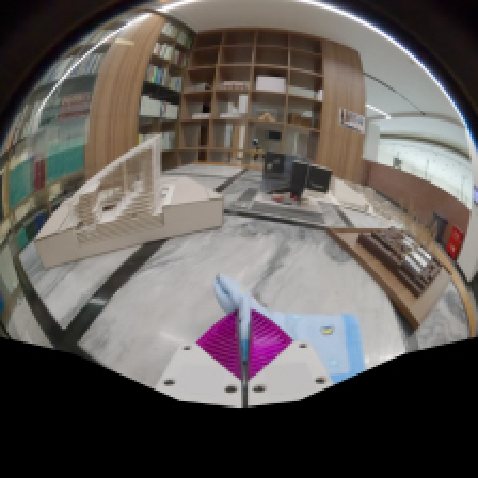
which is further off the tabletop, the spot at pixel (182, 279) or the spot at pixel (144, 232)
spot at pixel (144, 232)

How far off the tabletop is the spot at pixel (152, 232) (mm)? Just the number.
27

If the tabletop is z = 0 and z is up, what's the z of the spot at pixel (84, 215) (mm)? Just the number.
106

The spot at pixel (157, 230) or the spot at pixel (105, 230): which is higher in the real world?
spot at pixel (105, 230)

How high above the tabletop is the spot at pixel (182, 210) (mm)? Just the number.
69

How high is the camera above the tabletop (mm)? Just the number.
237

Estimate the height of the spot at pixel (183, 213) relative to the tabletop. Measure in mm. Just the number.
59

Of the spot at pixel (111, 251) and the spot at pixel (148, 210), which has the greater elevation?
spot at pixel (148, 210)

